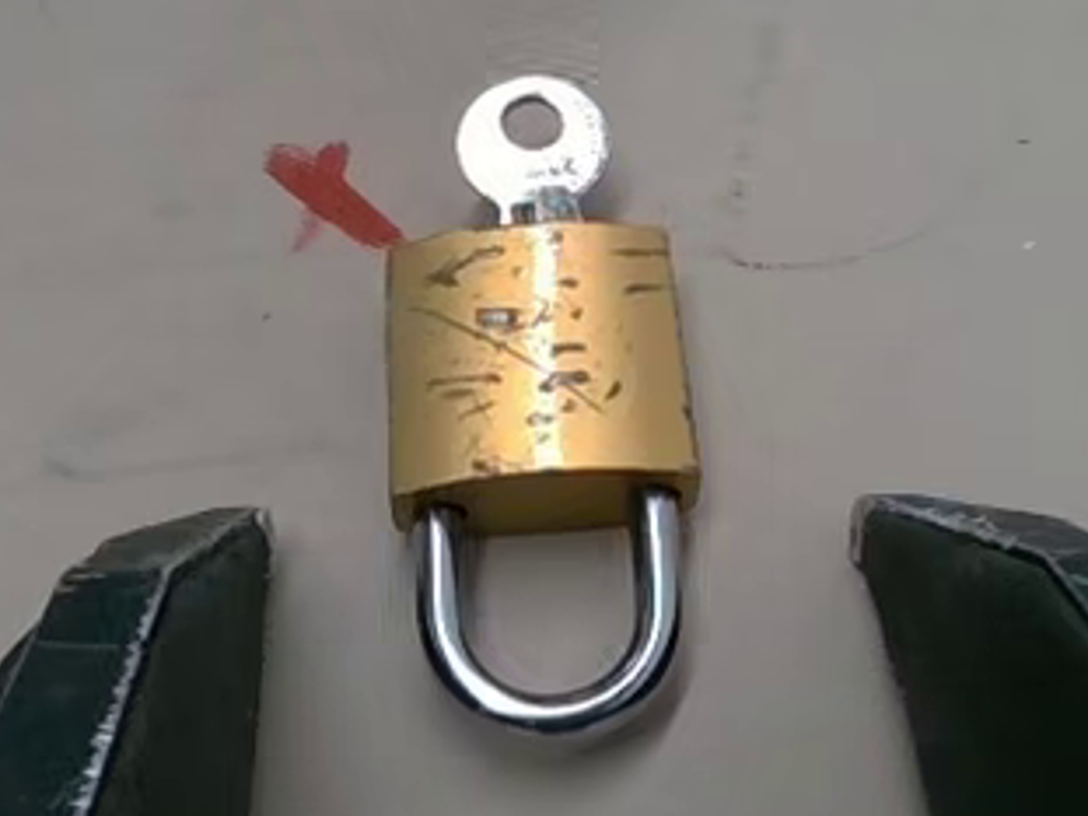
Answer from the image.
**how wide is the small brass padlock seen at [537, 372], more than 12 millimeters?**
yes

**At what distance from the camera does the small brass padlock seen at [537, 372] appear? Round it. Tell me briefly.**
The small brass padlock seen at [537, 372] lies at roughly 10 centimeters from the camera.

